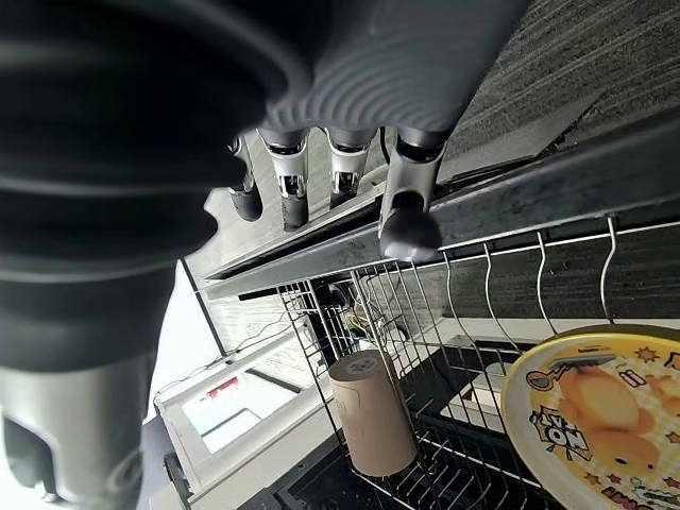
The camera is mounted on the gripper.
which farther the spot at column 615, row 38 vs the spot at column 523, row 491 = the spot at column 615, row 38
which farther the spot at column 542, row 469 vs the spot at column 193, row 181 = the spot at column 542, row 469
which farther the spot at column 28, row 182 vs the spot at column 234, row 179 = the spot at column 234, row 179
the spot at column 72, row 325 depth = 0.046 m
